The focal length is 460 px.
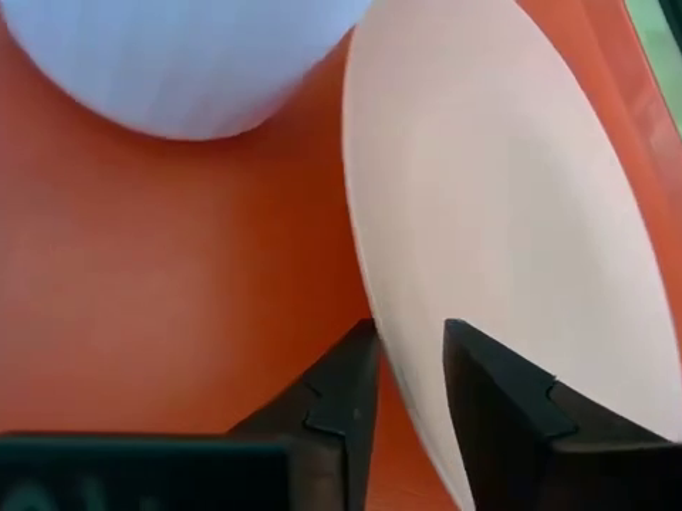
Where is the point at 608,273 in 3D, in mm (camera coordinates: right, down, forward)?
(123, 8, 206)

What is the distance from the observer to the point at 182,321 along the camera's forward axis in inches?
5.05

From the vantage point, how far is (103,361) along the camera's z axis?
0.12 meters

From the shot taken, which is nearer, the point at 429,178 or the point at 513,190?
the point at 429,178

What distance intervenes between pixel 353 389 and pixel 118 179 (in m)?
0.10

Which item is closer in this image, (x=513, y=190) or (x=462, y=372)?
(x=462, y=372)

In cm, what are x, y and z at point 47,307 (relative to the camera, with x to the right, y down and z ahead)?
(-7.1, 1.3, 11.2)

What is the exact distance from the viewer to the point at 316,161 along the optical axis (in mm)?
168

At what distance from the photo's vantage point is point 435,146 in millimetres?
167

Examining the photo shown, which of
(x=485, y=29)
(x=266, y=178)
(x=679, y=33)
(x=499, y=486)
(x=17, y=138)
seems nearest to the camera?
(x=499, y=486)

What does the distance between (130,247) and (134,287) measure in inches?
0.43

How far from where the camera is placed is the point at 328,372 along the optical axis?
0.07 meters

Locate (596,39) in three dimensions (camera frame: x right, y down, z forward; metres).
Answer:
(0.194, -0.165, 0.344)

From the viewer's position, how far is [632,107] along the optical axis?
34.4 cm

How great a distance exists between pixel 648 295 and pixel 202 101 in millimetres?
209

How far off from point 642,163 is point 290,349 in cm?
33.0

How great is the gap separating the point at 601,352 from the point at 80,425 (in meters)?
0.19

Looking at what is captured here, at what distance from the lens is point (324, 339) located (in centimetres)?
15.1

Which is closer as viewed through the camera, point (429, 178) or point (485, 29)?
point (429, 178)

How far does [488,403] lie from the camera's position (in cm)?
7.3

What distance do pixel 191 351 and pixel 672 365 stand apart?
0.660 ft

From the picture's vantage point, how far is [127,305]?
0.399ft

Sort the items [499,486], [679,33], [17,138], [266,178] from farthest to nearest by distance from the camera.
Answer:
[679,33], [266,178], [17,138], [499,486]
